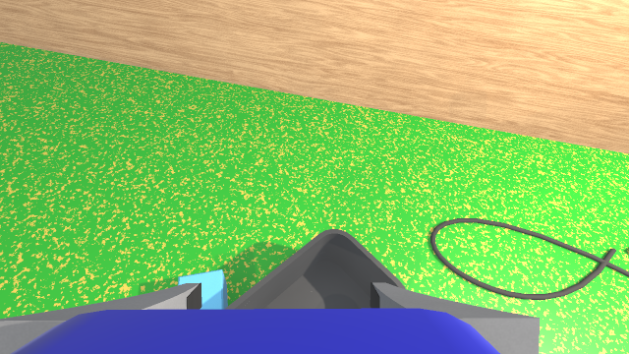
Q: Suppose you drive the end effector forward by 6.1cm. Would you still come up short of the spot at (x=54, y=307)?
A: Yes
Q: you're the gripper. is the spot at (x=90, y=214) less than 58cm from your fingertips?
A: Yes
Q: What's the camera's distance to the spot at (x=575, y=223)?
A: Around 35.8cm
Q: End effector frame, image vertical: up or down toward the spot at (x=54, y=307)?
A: Down
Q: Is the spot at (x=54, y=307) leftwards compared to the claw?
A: Yes
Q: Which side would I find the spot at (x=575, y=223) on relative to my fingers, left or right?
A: Right
